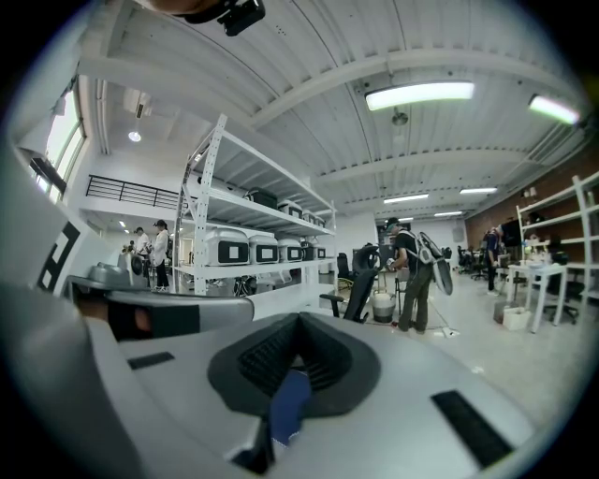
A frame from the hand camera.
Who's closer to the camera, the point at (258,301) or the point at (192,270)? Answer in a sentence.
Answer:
The point at (192,270) is the nearer one.
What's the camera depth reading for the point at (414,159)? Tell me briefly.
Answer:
Depth: 2.01 m.
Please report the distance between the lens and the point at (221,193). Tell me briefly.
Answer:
0.71 m.
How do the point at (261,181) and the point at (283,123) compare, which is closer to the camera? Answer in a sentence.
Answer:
It's the point at (261,181).
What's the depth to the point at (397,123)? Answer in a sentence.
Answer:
Its depth is about 1.13 m.
